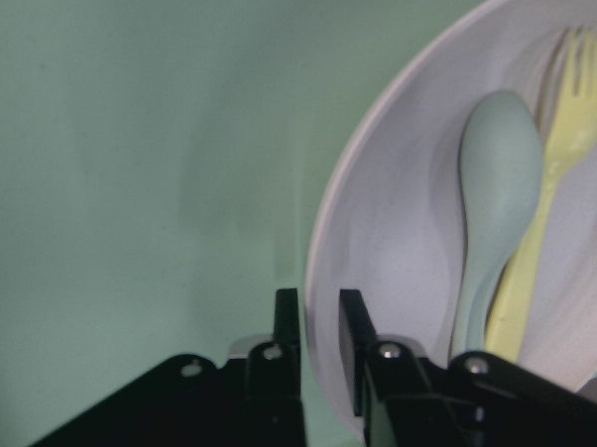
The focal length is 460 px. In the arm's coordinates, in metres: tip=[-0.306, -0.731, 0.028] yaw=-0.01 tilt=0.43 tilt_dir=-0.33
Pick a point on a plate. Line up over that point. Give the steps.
Plate: at (389, 239)
Spot straight below the gripper: (321, 319)
Offset right in the picture ≈ 0.038 m
Offset up in the picture ≈ 0.017 m
Picture right, in the arm's axes = (cos(yaw), sin(yaw)) = (cos(-0.01), sin(-0.01)) = (1.000, -0.010)
Picture up, in the arm's axes = (-sin(yaw), cos(yaw)) = (0.010, 1.000)
Move = offset right * picture right + offset up * picture up = 0.038 * (1.000, -0.010) + 0.017 * (0.010, 1.000) = (0.038, 0.017) m
Goal = tip + move = (-0.306, -0.731) + (0.038, 0.017) = (-0.268, -0.714) m
Length of the move = sqrt(0.038^2 + 0.017^2) = 0.042 m
Lined up already (within 0.02 m)? 0.042 >= 0.02, so no
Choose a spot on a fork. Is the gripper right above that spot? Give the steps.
Fork: at (571, 139)
Spot straight below the gripper: (321, 319)
Offset right in the picture ≈ 0.107 m
Offset up in the picture ≈ 0.053 m
Picture right, in the arm's axes = (cos(yaw), sin(yaw)) = (cos(-0.01), sin(-0.01)) = (1.000, -0.010)
Picture up, in the arm's axes = (-sin(yaw), cos(yaw)) = (0.010, 1.000)
Move = offset right * picture right + offset up * picture up = 0.107 * (1.000, -0.010) + 0.053 * (0.010, 1.000) = (0.108, 0.052) m
Goal = tip + move = (-0.306, -0.731) + (0.108, 0.052) = (-0.198, -0.679) m
Length of the move = sqrt(0.108^2 + 0.052^2) = 0.120 m
Lined up (within 0.02 m)? 0.120 >= 0.02, so no
